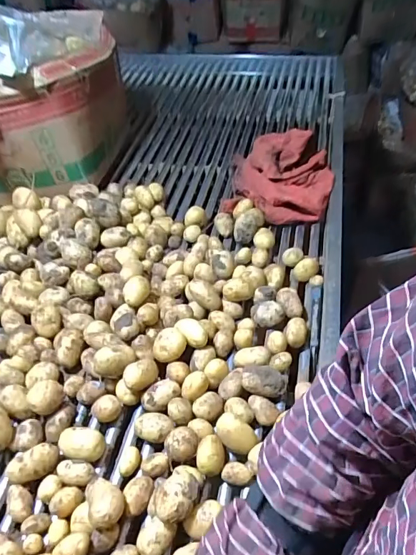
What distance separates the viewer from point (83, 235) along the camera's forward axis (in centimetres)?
86.5

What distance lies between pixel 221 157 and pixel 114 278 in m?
0.612

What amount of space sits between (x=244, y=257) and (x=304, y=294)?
157mm

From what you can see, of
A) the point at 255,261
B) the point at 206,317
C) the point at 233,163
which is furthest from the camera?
the point at 233,163

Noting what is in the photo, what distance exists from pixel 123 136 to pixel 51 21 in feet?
0.983

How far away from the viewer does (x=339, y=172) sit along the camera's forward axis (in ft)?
3.324

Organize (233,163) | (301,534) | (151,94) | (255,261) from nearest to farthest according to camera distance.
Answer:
(301,534)
(255,261)
(233,163)
(151,94)

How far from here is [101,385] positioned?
635 mm

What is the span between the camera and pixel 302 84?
1.728 meters

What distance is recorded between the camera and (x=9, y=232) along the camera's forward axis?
91.6cm

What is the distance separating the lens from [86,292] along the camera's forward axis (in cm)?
78.0

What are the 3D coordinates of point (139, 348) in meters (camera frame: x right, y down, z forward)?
(-0.109, 0.119, 0.672)

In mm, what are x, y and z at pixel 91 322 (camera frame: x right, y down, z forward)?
(-200, 85, 736)

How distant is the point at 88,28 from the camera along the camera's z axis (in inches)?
50.19

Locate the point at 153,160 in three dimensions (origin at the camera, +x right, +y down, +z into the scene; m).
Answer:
(-0.144, -0.307, 1.265)

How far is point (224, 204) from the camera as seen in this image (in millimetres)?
995

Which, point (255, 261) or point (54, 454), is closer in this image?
point (54, 454)

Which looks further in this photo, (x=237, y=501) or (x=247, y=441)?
(x=247, y=441)

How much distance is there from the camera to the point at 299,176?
1022 millimetres

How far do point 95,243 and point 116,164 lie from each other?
1.264 feet

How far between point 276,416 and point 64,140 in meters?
0.776

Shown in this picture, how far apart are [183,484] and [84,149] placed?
841 mm
